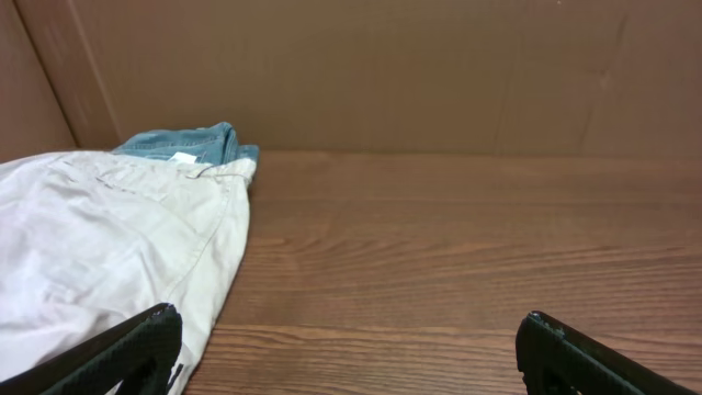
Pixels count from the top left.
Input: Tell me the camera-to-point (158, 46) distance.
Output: ~22.4 in
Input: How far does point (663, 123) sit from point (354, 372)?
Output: ~25.6 in
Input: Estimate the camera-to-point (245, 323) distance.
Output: ~12.0 in
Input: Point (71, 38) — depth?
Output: ~22.6 in
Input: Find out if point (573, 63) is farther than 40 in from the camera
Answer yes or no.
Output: no
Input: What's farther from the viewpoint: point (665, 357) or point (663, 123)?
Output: point (663, 123)
